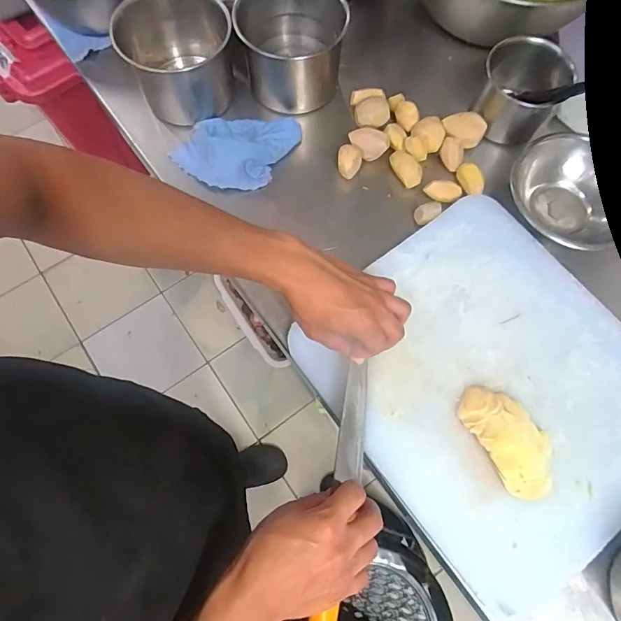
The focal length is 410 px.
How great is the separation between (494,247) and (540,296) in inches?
3.24

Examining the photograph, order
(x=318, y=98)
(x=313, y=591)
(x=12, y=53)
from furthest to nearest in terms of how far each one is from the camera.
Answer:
(x=12, y=53) > (x=318, y=98) > (x=313, y=591)

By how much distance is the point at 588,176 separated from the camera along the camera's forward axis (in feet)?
1.793

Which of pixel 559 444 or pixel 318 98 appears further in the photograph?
pixel 318 98

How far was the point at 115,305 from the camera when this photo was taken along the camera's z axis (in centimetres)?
141.2

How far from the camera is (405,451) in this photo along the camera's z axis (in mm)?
461

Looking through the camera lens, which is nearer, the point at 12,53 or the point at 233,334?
the point at 12,53

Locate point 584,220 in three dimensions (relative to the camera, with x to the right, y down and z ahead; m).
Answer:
(0.371, -0.121, 0.554)

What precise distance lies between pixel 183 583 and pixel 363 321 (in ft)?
0.917

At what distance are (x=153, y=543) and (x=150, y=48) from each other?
2.278ft

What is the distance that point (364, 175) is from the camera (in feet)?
1.971

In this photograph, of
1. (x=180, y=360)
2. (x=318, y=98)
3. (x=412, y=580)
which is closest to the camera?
(x=318, y=98)

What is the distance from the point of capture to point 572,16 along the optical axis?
22.84 inches

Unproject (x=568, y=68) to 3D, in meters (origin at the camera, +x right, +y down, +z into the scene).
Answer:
(0.340, -0.319, 0.540)

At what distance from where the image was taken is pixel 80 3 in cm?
63.5

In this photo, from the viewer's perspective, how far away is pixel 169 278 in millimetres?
1431

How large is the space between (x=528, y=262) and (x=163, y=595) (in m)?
0.523

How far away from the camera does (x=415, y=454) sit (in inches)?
18.11

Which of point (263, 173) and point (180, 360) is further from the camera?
point (180, 360)

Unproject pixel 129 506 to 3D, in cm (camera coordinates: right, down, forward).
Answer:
(-12.9, 14.0, 29.3)

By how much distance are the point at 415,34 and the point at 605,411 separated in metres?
0.647

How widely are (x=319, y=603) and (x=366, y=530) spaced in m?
0.069

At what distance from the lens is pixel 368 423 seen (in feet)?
1.528
